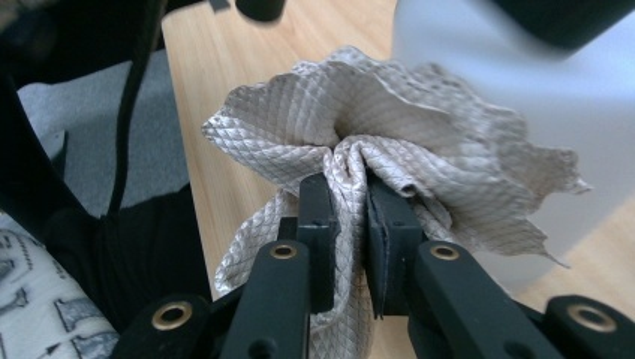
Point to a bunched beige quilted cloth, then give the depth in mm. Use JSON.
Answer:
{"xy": [390, 121], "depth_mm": 92}

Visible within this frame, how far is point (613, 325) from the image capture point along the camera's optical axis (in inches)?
2.05

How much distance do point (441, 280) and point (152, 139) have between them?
1383 millimetres

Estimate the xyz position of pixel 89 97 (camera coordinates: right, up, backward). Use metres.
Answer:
(-1.069, 0.388, -1.517)

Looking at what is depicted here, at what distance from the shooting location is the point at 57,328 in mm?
195

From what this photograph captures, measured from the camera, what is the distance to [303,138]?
9.7cm

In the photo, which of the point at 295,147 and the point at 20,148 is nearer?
the point at 295,147

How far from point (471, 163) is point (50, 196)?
0.363 m

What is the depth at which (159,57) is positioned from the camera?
1.631 meters

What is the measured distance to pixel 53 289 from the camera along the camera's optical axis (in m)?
0.220

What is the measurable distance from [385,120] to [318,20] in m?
0.289

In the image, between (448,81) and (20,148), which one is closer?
(448,81)

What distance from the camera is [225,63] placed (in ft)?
1.033

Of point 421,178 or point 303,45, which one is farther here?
point 303,45

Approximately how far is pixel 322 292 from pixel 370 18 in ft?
1.045

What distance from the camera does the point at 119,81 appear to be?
1.562 m

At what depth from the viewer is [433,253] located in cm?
6.7

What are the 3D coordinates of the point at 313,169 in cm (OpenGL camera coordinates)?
(-0.1, 0.3, -9.9)
